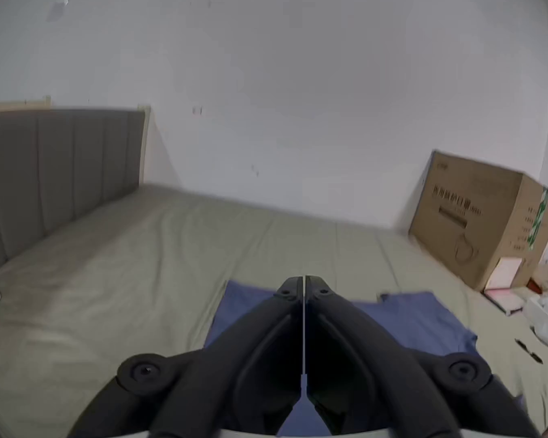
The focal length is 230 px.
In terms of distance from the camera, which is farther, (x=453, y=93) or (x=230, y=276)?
(x=453, y=93)

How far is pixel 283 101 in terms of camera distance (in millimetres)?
952

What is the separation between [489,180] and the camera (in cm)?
64.1

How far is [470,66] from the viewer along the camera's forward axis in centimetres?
79.6

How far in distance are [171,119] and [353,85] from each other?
0.898 m

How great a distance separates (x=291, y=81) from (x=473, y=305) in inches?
46.49

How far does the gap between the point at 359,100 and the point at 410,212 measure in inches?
27.53

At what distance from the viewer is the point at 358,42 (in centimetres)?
81.9

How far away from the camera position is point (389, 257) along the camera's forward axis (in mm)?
852

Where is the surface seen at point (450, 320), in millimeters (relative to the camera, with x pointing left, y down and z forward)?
(-495, 322, 503)

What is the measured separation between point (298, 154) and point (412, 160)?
2.046ft

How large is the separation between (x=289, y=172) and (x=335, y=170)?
8.96 inches

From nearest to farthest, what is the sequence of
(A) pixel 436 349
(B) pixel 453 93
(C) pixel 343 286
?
(A) pixel 436 349
(C) pixel 343 286
(B) pixel 453 93

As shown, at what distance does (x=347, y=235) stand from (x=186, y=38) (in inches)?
47.77

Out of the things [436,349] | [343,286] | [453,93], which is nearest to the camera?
[436,349]

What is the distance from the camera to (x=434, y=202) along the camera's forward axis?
99.9 centimetres

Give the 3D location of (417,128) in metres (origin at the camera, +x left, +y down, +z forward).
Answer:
(-0.753, -0.459, 0.981)

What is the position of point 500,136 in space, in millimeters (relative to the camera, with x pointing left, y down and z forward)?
(-1508, -496, 947)

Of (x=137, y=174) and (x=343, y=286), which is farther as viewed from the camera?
(x=137, y=174)

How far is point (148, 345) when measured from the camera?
34.8 centimetres

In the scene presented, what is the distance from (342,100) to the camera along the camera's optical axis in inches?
37.08

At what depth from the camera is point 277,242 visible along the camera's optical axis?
0.819 meters
